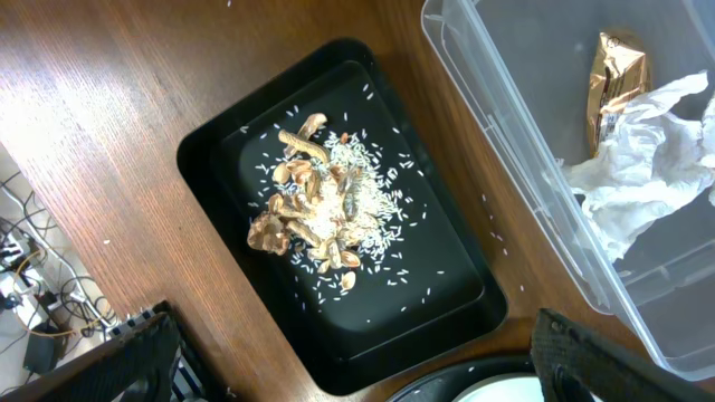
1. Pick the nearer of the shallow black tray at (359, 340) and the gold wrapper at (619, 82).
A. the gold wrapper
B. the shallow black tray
A
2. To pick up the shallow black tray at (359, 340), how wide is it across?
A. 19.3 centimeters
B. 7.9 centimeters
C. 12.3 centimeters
A
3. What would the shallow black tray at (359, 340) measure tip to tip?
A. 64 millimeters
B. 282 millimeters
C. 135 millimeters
B
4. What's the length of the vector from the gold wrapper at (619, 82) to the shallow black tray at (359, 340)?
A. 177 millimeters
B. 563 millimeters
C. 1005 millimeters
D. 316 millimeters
D
